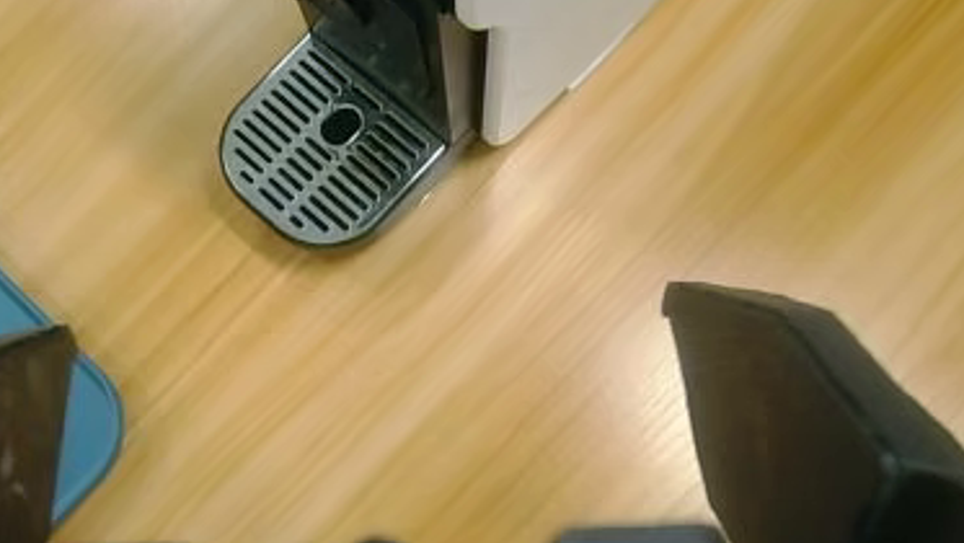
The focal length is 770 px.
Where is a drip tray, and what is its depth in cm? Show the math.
Position in the image: (329, 153)
Edge pixels: (253, 91), (391, 212)
Size in pixels = √((391 − 253)² + (212 − 91)²) = 184 px
Real size ≈ 8.1 cm
Distance = focal length × real size ÷ size in pixels = 770 × 8.1 ÷ 184 = 33.9 cm
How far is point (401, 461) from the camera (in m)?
0.32
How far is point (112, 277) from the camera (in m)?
0.35
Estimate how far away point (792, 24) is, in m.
0.34
